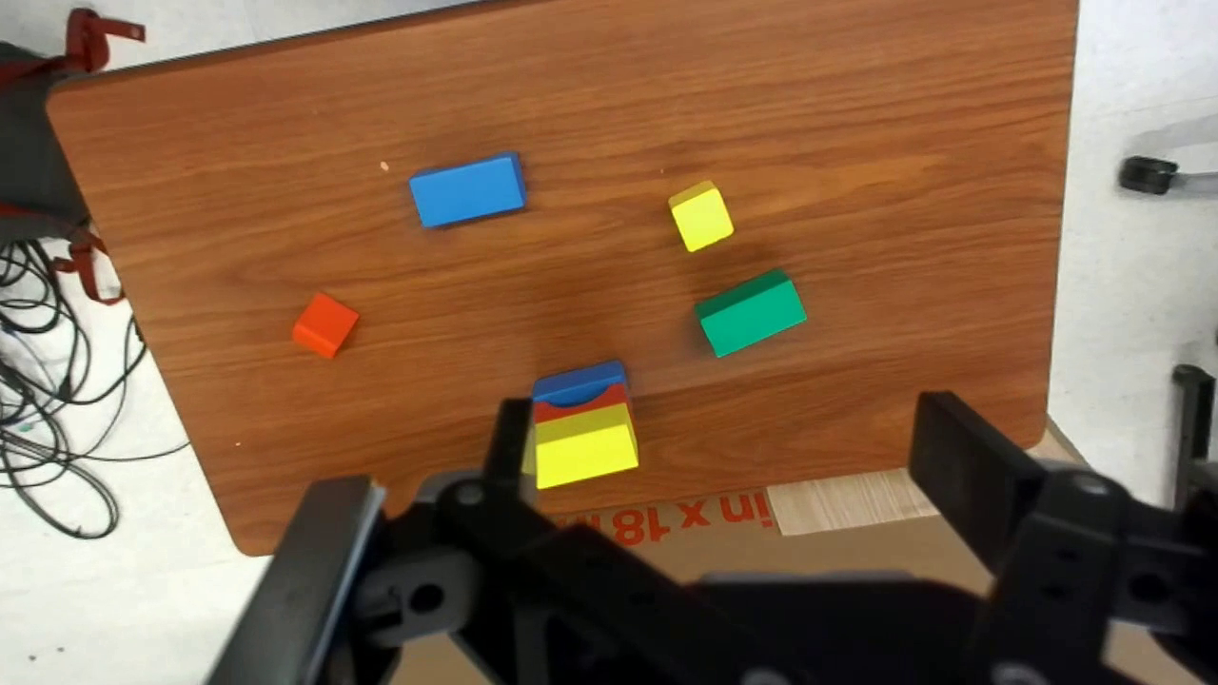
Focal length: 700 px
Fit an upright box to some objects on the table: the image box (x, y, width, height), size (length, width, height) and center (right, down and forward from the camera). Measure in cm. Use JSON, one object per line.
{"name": "green block", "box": [695, 269, 112, 89], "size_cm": [5.9, 3.2, 2.9], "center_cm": [8.7, -2.0, 43.7]}

